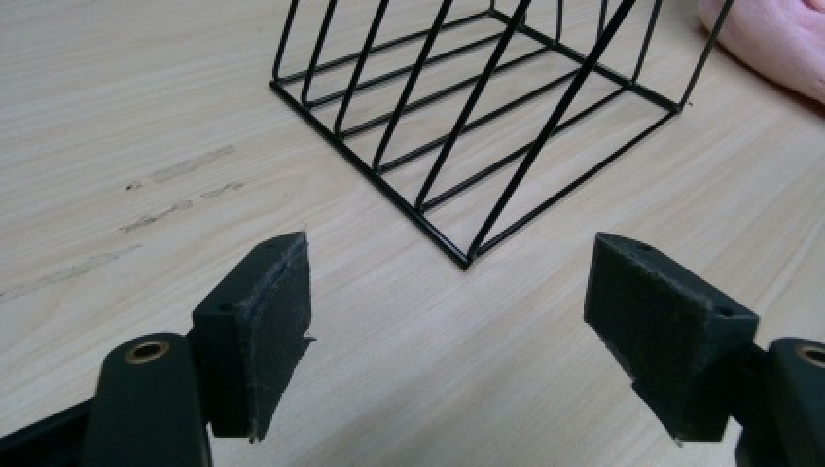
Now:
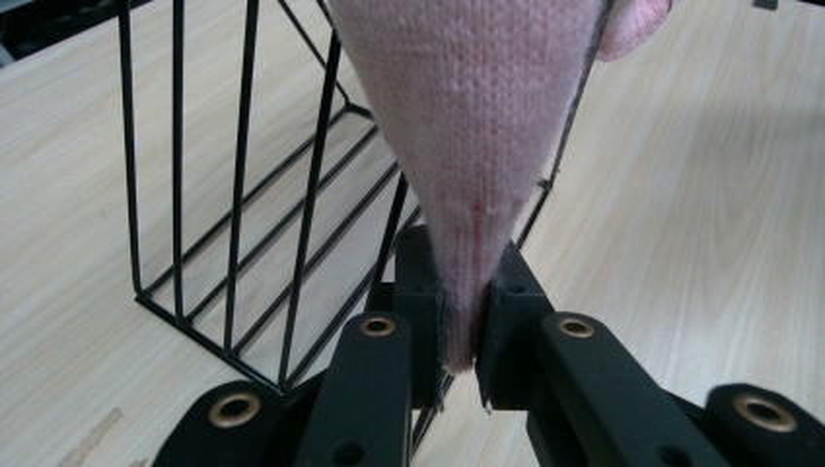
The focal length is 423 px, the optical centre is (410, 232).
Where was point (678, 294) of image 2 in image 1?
[806, 228]
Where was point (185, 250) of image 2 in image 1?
[319, 64]
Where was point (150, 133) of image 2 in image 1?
out of view
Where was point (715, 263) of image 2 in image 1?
out of view
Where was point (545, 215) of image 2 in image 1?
[667, 131]
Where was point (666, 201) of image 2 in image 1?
[811, 156]
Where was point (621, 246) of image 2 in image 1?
[746, 175]
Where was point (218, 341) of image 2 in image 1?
[329, 128]
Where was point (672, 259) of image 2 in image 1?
[806, 200]
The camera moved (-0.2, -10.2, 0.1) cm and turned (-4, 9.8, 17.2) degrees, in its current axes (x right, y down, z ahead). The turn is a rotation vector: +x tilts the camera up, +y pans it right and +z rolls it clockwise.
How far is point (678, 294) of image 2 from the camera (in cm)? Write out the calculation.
In image 1: (806, 228)
Lens distortion: small
Without the rotation = (806, 228) rotated by (4, -9.8, -17.2) degrees = (672, 107)
Parallax in y = 107 - 294 = -187 px
Pixels from centre = 107 - 232 = -125 px
Depth = (focal length · move down - pixels from centre · move ahead) / parallax = (423 · (-10.2) - (-125) · 0.1) / (-187) = (-4314.6 - (-12.5)) / (-187) = -4302.1 / (-187) = 23.0 cm
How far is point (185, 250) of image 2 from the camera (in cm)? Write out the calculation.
In image 1: (319, 64)
Lens distortion: small
Without the rotation = (319, 64) rotated by (4, -9.8, -17.2) degrees = (181, 66)
Parallax in y = 66 - 250 = -184 px
Pixels from centre = 66 - 232 = -166 px
Depth = (focal length · move down - pixels from centre · move ahead) / parallax = (423 · (-10.2) - (-166) · 0.1) / (-184) = (-4314.6 - (-16.6)) / (-184) = -4298 / (-184) = 23.4 cm
